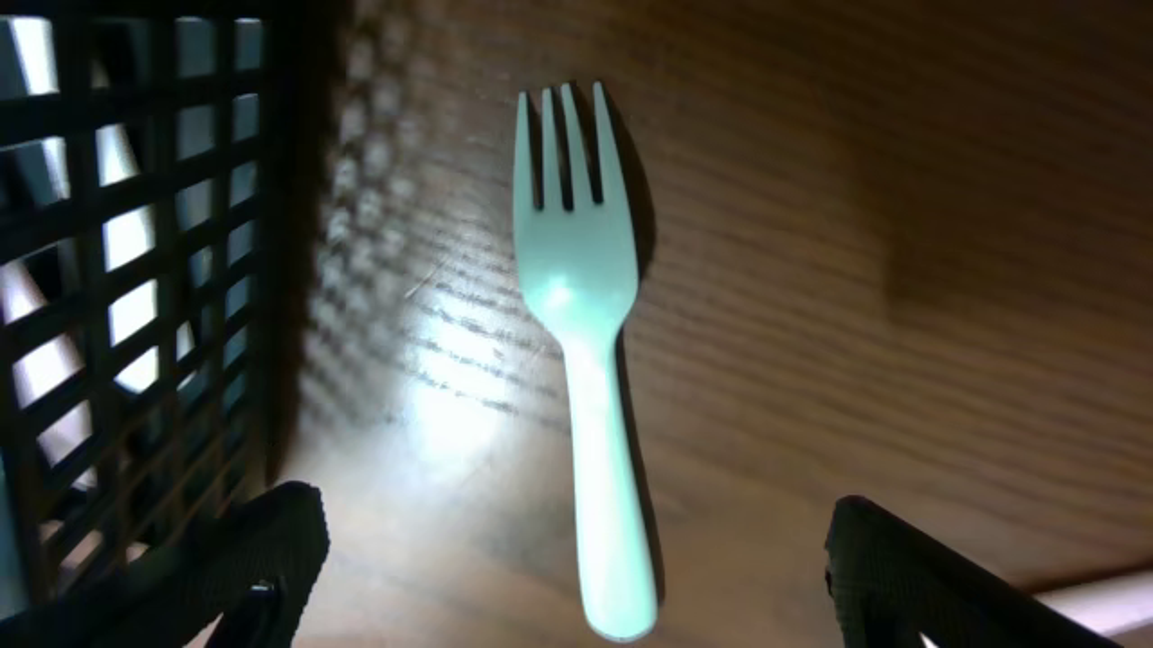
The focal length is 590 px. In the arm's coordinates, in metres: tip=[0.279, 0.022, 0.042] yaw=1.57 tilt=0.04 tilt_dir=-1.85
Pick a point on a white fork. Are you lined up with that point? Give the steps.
White fork: at (573, 243)
Spot straight below the gripper: (580, 377)
Gap right in the image: about -0.001 m
Gap up in the image: about 0.035 m
Image right, in the arm's axes = (cos(yaw), sin(yaw)) = (cos(1.57), sin(1.57)) = (0.001, 1.000)
Image up, in the arm's axes = (-sin(yaw), cos(yaw)) = (-1.000, 0.001)
Move = gap right * image right + gap up * image up = -0.001 * (0.001, 1.000) + 0.035 * (-1.000, 0.001) = (-0.035, -0.001) m
Target = tip + move = (0.279, 0.022) + (-0.035, -0.001) = (0.244, 0.021) m
Length of the move = sqrt((-0.035)^2 + (-0.001)^2) = 0.035 m
Lined up (within 0.02 m)? 0.035 >= 0.02, so no
